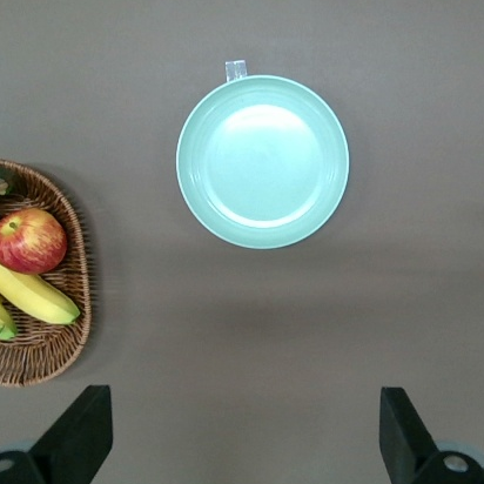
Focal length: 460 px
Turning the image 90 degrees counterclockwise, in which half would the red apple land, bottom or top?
Bottom
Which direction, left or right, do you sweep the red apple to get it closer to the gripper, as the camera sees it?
Right
